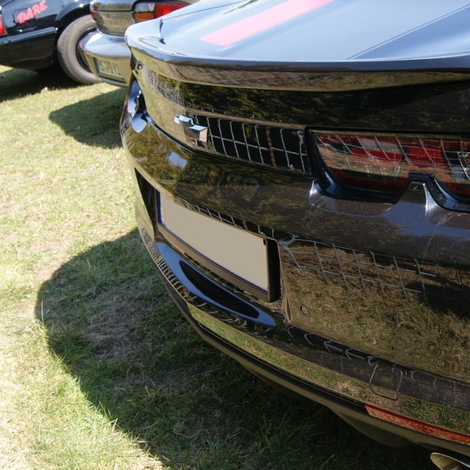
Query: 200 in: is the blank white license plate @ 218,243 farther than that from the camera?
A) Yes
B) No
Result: B)
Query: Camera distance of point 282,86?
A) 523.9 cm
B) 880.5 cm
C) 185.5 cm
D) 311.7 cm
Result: C)
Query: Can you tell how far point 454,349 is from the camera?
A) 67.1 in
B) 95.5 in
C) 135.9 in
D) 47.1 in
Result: A)
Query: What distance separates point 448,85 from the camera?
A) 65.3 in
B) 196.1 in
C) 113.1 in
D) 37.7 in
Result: A)
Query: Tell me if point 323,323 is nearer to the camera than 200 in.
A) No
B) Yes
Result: B)
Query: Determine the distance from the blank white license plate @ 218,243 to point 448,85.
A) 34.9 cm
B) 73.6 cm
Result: B)
